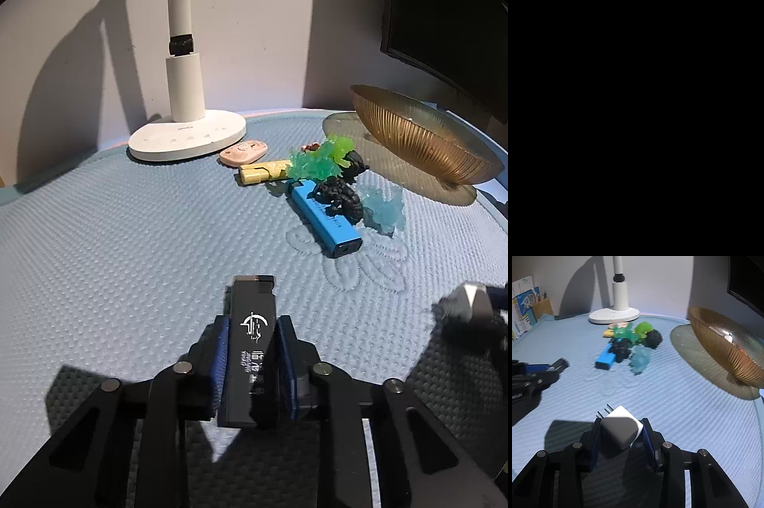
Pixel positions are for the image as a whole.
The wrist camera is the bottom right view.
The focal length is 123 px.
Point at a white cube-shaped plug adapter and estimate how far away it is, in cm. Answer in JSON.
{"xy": [621, 428], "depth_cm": 9.9}
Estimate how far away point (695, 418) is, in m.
0.124
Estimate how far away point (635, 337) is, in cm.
20.0
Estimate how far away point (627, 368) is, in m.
0.184
